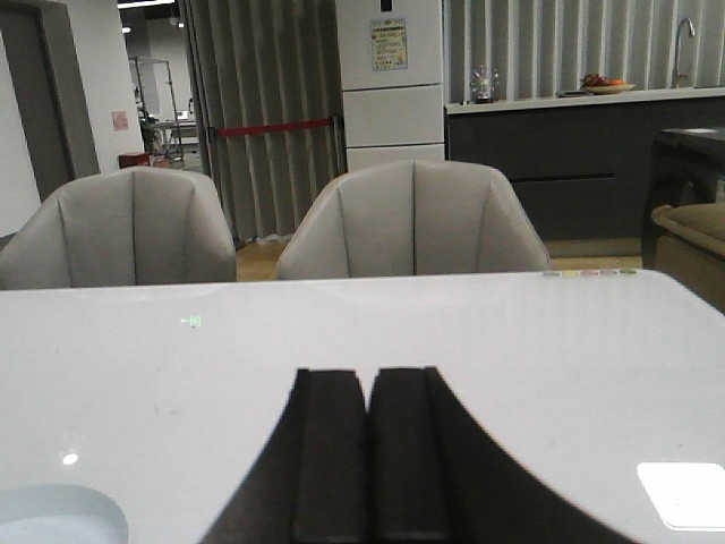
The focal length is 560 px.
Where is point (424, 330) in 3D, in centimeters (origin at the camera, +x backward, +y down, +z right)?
(-69.8, 9.0, 8.2)

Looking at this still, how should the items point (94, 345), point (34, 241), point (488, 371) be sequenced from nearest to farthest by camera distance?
point (488, 371) → point (94, 345) → point (34, 241)

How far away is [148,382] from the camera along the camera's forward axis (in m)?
0.612

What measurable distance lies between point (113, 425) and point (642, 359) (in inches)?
21.21

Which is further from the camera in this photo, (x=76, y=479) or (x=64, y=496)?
(x=76, y=479)

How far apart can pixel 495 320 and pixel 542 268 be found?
0.254m

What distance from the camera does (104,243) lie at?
4.037 ft

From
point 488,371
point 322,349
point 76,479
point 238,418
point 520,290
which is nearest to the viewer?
point 76,479

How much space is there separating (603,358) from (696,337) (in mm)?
128

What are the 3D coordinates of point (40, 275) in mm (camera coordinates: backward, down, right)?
(-1164, 35, -659)

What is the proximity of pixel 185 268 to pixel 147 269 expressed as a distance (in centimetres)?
10.9

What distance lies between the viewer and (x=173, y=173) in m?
1.239

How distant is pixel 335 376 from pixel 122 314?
78.7 cm

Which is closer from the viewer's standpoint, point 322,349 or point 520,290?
point 322,349

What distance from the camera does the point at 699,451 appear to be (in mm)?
447

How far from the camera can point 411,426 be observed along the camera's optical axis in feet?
0.317

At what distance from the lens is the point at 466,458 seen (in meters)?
0.086

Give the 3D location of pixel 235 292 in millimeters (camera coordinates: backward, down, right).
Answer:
(-876, 54, -194)

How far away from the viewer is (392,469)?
0.087m

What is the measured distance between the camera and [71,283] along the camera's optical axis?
1211 millimetres

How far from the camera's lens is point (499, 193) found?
101.3 centimetres
